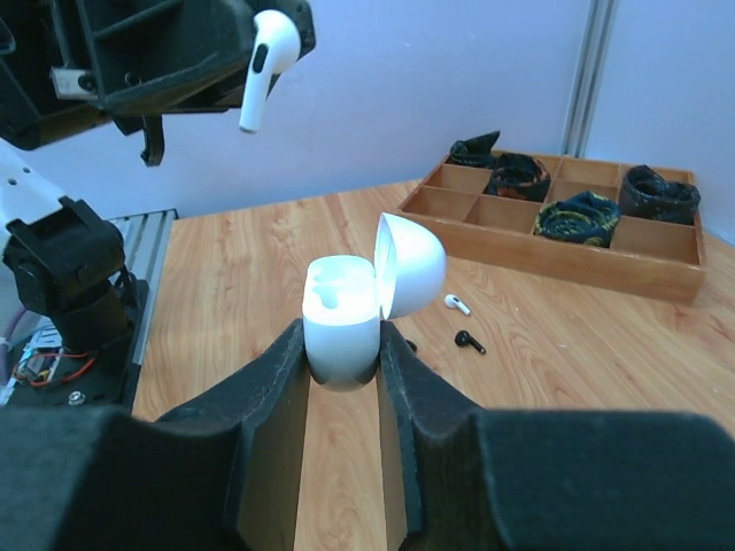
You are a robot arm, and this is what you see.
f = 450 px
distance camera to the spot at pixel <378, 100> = 710 mm
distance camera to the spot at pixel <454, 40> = 689 mm
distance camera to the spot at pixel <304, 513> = 318 mm
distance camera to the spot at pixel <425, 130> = 757 mm
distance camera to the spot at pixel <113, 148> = 657 mm
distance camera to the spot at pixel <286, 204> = 724 mm
